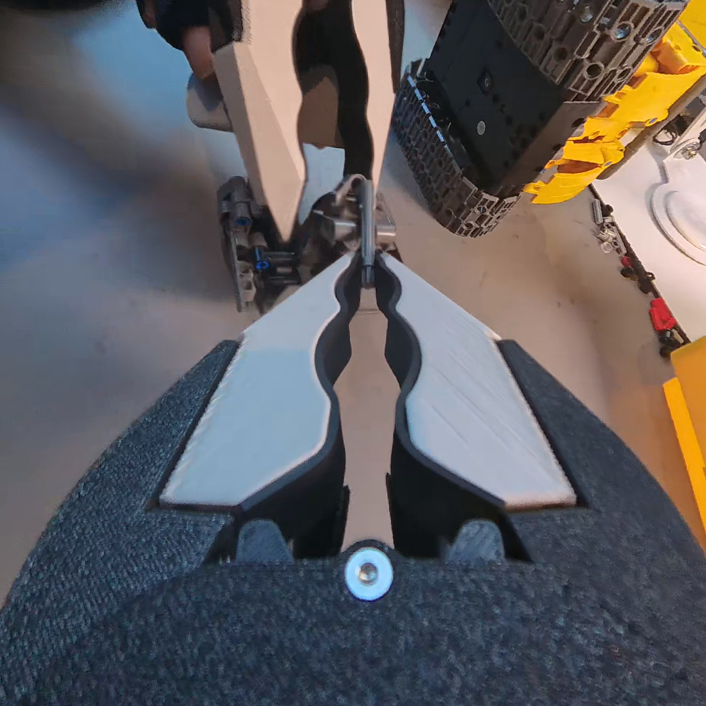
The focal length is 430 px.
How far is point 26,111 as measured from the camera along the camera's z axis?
218 millimetres

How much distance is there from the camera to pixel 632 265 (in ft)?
0.958

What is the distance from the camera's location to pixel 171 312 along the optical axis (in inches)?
7.95

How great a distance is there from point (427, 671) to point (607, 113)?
236 mm

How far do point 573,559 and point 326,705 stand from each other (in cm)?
3.5

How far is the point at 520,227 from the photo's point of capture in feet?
0.925

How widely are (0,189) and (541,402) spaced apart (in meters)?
0.252

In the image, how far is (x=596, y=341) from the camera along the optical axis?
26.2 cm

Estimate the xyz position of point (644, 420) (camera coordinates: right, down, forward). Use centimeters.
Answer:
(17.2, 3.7, 24.9)

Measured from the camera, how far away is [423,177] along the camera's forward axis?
26.5 cm

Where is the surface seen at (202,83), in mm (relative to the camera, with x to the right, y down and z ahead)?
(-59, -106, 156)

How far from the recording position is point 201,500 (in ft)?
0.224

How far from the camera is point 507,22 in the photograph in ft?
0.547

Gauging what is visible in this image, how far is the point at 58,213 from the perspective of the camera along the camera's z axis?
8.05 inches

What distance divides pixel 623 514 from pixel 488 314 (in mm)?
195

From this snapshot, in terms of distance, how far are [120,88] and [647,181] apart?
40.3 cm

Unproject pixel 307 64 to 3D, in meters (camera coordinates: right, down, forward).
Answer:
(-0.020, -0.130, 0.175)

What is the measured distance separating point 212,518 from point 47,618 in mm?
20
